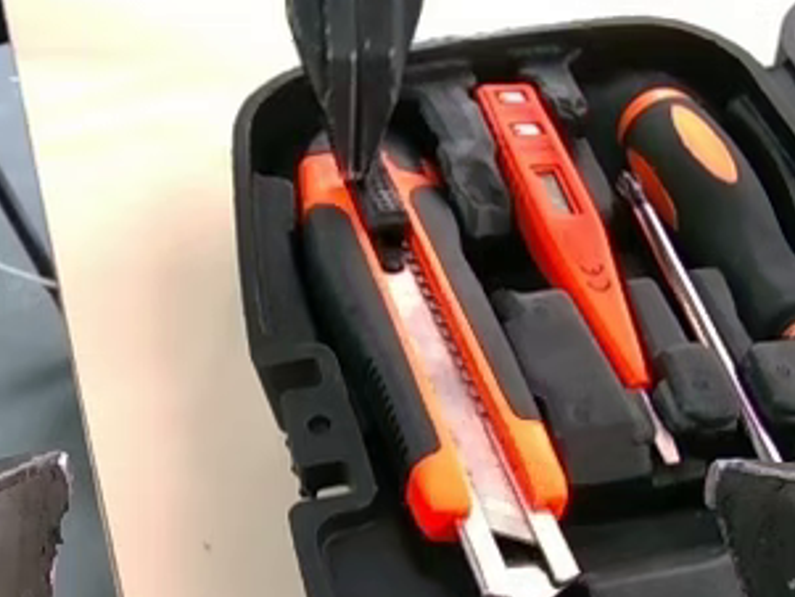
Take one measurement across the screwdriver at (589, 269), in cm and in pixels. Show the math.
Physical size ≈ 1.5 cm
Edges: (553, 284), (615, 260)
Size in the image = √((615 - 553)² + (284 - 260)²) = 66 px
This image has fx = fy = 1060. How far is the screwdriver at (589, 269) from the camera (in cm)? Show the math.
Depth = focal length · physical size / size in the image = 1060 · 1.5 / 66 = 24.1 cm
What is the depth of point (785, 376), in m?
0.217
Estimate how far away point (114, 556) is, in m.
0.225
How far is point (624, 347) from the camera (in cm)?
22.6
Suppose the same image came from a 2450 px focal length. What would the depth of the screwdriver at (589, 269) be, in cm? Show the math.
Depth = focal length · physical size / size in the image = 2450 · 1.5 / 66 = 55.7 cm
